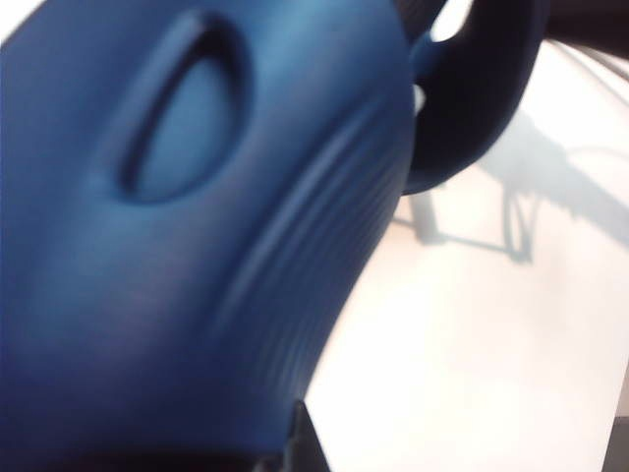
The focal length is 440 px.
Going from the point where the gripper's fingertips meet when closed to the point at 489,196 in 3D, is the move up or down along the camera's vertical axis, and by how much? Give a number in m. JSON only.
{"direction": "up", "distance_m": 0.066}

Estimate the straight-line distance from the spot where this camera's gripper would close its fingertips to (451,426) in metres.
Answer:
0.171

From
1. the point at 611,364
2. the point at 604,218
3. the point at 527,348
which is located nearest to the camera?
the point at 527,348

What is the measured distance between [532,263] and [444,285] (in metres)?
0.088

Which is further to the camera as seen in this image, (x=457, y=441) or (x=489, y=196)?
(x=489, y=196)

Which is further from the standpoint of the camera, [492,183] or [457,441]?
[492,183]

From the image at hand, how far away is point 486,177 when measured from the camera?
1.018 feet

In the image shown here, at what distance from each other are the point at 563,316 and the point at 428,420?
0.144 metres

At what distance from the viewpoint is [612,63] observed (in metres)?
0.473

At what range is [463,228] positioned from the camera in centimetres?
28.4

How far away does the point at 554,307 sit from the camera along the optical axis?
30.8 centimetres

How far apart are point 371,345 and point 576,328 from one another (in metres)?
0.178

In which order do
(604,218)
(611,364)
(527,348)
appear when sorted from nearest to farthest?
(527,348) < (611,364) < (604,218)

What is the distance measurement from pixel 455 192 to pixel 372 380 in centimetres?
13.6

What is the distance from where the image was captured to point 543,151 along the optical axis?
1.168 ft

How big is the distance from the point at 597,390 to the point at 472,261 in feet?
0.434

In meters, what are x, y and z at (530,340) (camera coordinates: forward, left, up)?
(0.286, -0.132, -0.066)

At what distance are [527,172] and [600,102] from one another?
17.1 centimetres

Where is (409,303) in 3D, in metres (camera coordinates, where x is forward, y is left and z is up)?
(0.244, -0.047, -0.036)

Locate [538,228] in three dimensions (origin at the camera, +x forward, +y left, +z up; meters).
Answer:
(0.324, -0.156, 0.006)

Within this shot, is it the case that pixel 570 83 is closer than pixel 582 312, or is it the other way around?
pixel 582 312

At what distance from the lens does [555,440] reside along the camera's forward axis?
27.2 cm

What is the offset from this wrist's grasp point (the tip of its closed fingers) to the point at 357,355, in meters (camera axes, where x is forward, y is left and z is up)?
(0.123, -0.026, -0.020)

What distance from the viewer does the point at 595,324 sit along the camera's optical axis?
0.326 meters

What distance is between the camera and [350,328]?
220mm

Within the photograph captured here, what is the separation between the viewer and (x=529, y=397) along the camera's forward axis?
0.888ft
